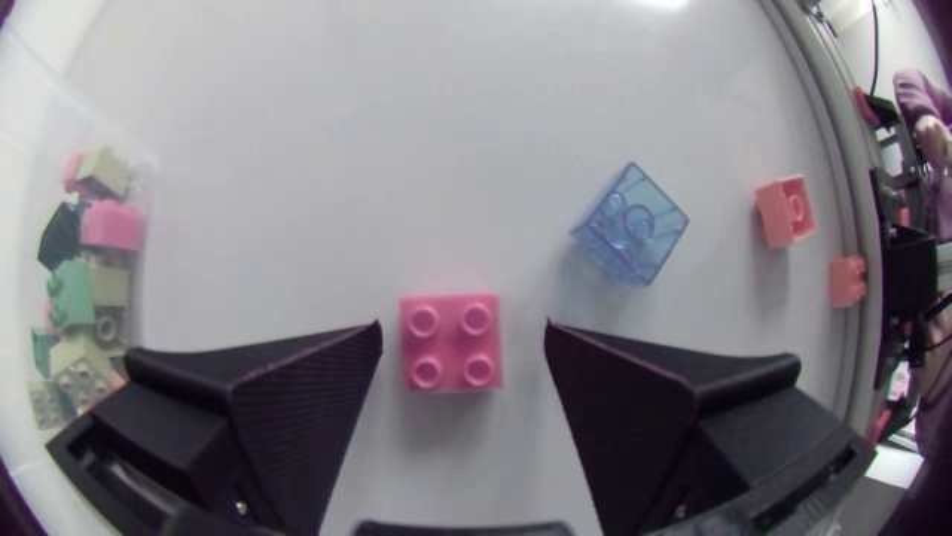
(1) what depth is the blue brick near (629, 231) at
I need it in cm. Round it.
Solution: 10 centimeters.
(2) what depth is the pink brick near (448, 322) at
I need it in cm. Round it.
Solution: 10 centimeters.
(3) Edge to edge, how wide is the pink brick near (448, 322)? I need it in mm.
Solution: 30 millimeters.
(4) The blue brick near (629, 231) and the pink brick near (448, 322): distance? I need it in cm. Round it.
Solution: 7 centimeters.
